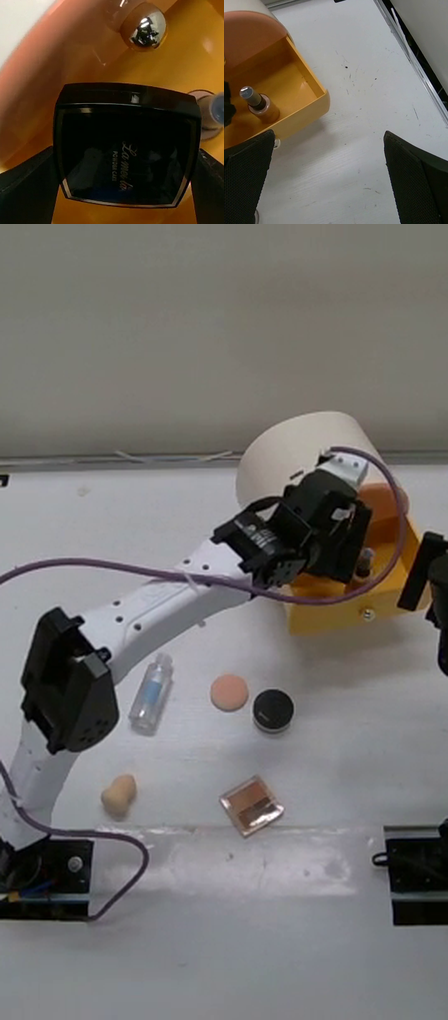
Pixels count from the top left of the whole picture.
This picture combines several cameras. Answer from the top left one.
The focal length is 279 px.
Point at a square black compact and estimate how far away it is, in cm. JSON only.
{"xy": [126, 152], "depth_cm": 13.0}
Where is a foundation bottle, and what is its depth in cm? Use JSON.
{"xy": [215, 112], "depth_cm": 14.9}
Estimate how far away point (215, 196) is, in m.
0.101
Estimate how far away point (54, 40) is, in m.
0.097
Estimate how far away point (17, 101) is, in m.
0.110
